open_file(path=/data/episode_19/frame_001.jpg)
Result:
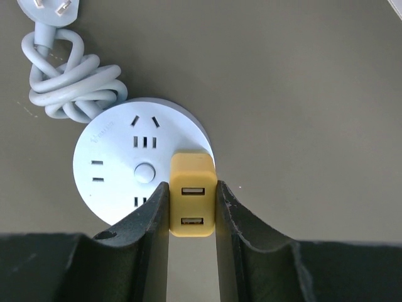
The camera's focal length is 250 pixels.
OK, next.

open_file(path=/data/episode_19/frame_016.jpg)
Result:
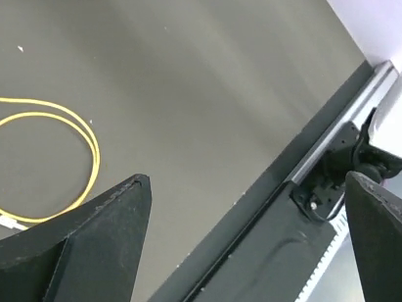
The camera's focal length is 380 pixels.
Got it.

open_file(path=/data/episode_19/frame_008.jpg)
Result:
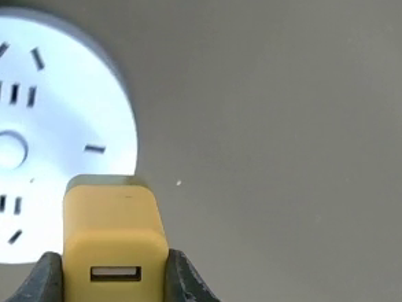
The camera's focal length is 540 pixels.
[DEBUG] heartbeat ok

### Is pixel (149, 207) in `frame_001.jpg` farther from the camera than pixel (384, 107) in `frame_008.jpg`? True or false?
False.

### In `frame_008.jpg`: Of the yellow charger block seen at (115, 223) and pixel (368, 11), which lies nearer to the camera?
The yellow charger block seen at (115, 223).

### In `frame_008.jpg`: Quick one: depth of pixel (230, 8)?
Approximately 23.2 centimeters.

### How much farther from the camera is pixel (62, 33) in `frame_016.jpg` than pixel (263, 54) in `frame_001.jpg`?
28.0 centimeters.

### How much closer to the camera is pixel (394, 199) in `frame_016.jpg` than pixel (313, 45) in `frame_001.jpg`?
6.8 centimeters.

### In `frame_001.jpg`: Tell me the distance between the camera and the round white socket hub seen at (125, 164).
Approximately 16.8 centimeters.

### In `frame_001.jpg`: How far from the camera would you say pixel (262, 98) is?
Approximately 18.6 centimeters.

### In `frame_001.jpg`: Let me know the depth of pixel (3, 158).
Approximately 20.3 centimeters.

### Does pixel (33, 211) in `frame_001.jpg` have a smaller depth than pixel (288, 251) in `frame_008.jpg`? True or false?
True.

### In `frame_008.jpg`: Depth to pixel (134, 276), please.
Approximately 12.7 centimeters.

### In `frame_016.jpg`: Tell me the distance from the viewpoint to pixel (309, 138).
Approximately 61.1 centimeters.

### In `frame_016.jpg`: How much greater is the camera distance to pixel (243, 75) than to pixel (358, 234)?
Approximately 44.4 centimeters.

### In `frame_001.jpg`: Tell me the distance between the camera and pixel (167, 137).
Approximately 16.3 centimeters.

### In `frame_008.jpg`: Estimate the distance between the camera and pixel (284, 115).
Approximately 24.8 centimeters.

